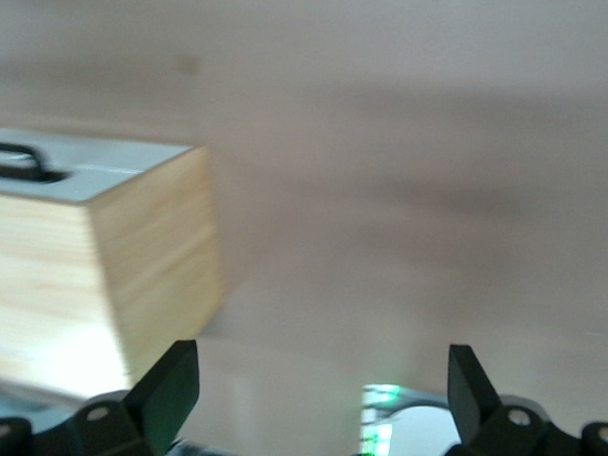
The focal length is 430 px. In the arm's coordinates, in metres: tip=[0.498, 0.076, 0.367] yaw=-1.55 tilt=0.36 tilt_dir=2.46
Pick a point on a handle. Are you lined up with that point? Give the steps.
Handle: at (38, 173)
Spot straight below the gripper: (416, 131)
Offset right in the image ≈ -0.378 m
Offset up in the image ≈ -0.024 m
Image right, in the arm's axes = (cos(yaw), sin(yaw)) = (cos(-1.55), sin(-1.55)) = (0.021, -1.000)
Image up, in the arm's axes = (-sin(yaw), cos(yaw)) = (1.000, 0.021)
Move = offset right × image right + offset up × image up = -0.378 × (0.021, -1.000) + (-0.024) × (1.000, 0.021) = (-0.032, 0.377) m
Target = tip + move = (0.498, 0.076) + (-0.032, 0.377) = (0.466, 0.453) m
Length of the move = √((-0.032)² + 0.377²) = 0.378 m
Lined up (within 0.02 m)? 0.378 ≥ 0.02, so no
